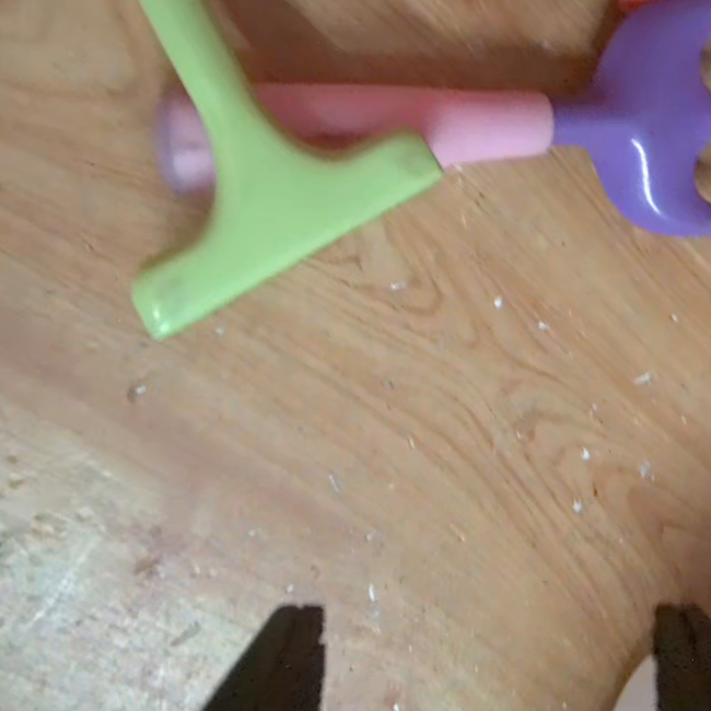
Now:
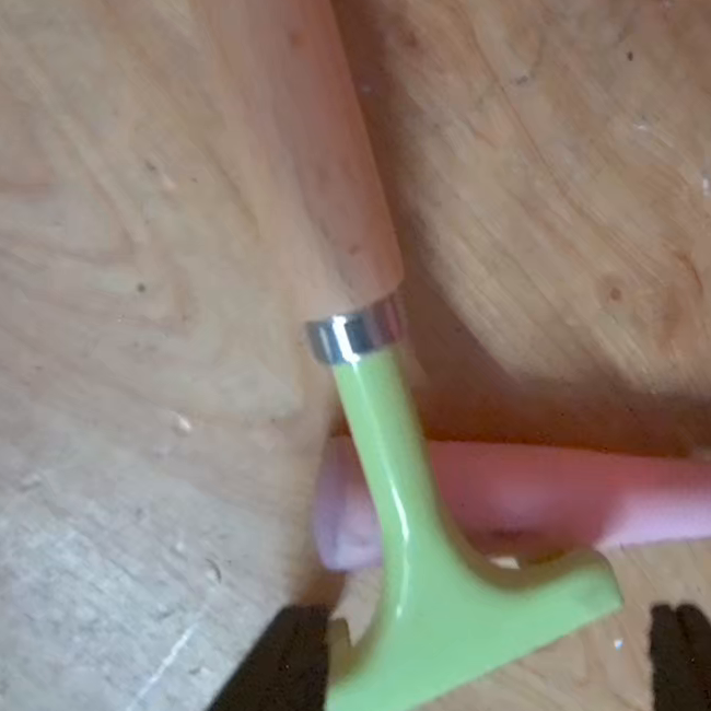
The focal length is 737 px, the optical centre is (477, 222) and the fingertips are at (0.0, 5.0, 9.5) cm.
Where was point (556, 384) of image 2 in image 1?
[373, 42]
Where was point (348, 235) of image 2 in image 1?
out of view
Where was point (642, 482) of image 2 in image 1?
[457, 97]
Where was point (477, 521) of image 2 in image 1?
[301, 126]
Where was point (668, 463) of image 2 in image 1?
[486, 92]
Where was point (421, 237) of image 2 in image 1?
out of view
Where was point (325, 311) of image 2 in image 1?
out of view
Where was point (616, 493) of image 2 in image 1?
[432, 105]
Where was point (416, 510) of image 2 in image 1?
[224, 86]
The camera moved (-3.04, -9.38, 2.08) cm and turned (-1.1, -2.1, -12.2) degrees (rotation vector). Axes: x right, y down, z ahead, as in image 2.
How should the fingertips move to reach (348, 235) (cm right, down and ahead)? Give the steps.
Match in image 1: out of view, so can't triangulate
Depth by eye ≈ 13.0 cm
Right of the camera = (x - centre x) * depth / focal length = (348 - 477) * 13.0 / 737 = -2.3 cm
Down from the camera = (y - centre y) * depth / focal length = (235 - 222) * 13.0 / 737 = 0.2 cm
From the fingertips = (right, down, depth) - fingertips = (-2.3, 0.2, 13.0) - (0.0, 5.0, 9.5) = (-2.3, -4.8, 3.5) cm
Between the fingers? no
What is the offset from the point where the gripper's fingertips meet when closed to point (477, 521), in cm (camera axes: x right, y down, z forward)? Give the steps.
Match in image 1: (301, 126)
Lens distortion: small
Corrected for the turn = (301, 126) rotated by (1.1, 2.1, 12.2) degrees = (354, 80)
Parallax in y = 80 - 521 = -441 px
Pixels from centre = 80 - 222 = -142 px
Depth = (focal length * move down - pixels from centre * move ahead) / parallax = (737 * (-9.38) - (-142) * 2.08) / (-441) = (-6913.06 - (-295.36)) / (-441) = -6617.7 / (-441) = 15.0 cm
Right of the camera ≈ 0.0 cm
Down from the camera ≈ 5.7 cm
From the fingertips = (right, down, depth) - fingertips = (0.0, 5.7, 15.0) - (0.0, 5.0, 9.5) = (0.0, 0.7, 5.5) cm
Between the fingers? no
